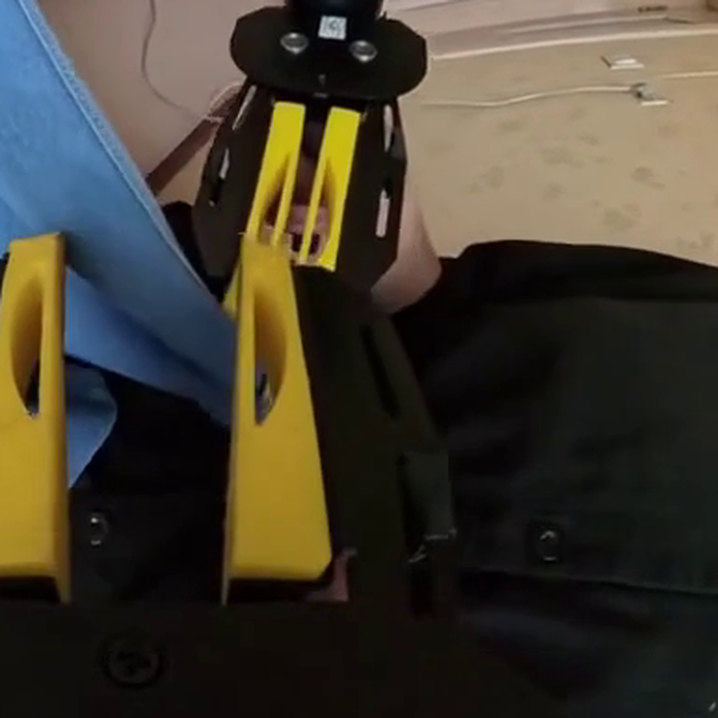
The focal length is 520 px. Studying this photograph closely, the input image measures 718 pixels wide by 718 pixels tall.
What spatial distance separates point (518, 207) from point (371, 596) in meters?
0.901

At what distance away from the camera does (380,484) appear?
8.2 cm

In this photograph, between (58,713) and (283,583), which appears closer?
(58,713)

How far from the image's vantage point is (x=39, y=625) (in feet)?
0.154

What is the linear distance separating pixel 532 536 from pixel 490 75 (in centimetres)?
144.0

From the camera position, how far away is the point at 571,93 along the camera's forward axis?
1165 mm

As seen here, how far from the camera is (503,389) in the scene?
0.840 ft

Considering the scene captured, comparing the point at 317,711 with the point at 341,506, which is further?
the point at 341,506

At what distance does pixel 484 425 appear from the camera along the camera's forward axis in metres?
0.246

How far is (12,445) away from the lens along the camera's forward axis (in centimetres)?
6.6

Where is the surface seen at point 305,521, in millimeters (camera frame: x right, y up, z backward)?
(-6, -23, -74)

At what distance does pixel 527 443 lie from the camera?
0.763 feet

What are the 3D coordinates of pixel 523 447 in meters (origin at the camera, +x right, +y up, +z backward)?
(0.072, -0.039, -0.232)

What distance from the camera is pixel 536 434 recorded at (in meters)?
0.234

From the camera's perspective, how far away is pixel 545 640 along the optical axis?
185 mm

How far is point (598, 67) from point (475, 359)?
4.534 ft

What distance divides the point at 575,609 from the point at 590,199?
2.690 ft

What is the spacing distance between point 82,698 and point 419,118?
4.355 ft

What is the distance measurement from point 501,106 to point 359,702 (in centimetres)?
132.8

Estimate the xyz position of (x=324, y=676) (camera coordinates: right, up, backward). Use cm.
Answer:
(-0.1, -3.5, -5.5)
